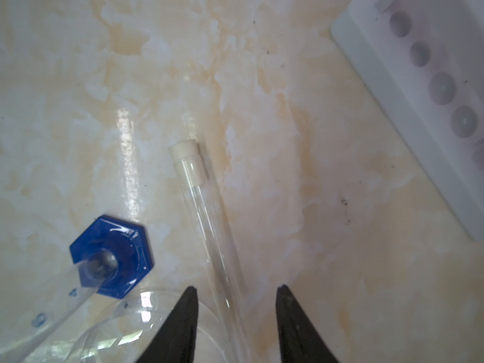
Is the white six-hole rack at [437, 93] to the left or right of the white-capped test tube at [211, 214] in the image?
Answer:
right
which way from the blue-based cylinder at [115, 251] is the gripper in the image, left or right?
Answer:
right
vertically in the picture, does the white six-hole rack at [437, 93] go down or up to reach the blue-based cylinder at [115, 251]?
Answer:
down
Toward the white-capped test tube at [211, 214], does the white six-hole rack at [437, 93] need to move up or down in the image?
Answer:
down
